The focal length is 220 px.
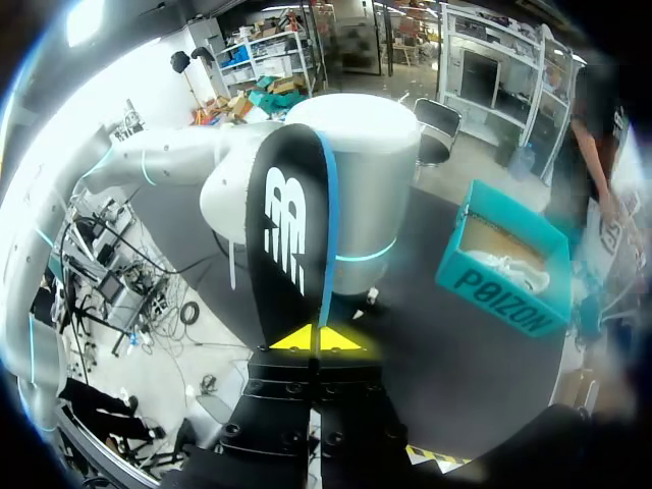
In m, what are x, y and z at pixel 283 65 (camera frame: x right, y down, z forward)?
(-0.549, -2.791, 2.405)

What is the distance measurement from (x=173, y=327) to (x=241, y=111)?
3.17 metres

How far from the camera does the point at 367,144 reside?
102mm

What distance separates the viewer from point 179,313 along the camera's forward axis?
4.581 ft

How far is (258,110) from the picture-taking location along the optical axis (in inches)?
106.48

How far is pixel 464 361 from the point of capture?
378 mm

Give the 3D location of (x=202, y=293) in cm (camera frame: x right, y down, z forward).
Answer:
(-36.8, 14.7, 59.6)

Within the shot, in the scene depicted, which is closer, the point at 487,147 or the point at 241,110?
the point at 487,147

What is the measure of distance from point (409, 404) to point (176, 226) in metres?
1.03

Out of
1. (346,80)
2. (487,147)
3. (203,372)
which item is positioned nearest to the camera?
(203,372)

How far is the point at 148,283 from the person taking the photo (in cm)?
147.0

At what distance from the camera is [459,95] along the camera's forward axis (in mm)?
1613

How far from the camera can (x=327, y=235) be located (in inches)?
3.97

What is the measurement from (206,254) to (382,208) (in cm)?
69.6

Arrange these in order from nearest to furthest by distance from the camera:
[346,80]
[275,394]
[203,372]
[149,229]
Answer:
[275,394] < [149,229] < [203,372] < [346,80]

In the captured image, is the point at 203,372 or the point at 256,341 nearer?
the point at 256,341

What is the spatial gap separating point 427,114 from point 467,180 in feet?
3.19

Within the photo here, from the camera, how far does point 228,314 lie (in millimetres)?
548

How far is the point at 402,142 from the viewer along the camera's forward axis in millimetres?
104

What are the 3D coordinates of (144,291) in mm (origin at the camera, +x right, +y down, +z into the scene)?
(-1569, 401, 1425)

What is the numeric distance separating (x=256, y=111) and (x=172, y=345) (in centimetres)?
319.2

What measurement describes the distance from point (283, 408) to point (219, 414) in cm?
118.7
